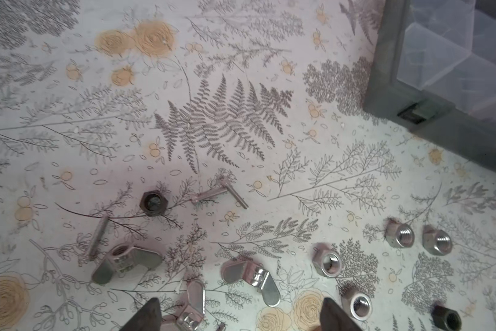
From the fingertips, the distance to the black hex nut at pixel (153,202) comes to 0.134 m.
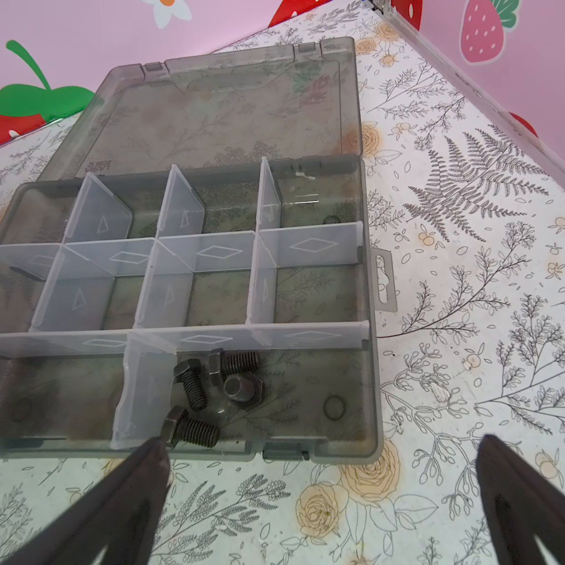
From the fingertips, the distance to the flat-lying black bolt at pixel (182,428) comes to 0.154 m.
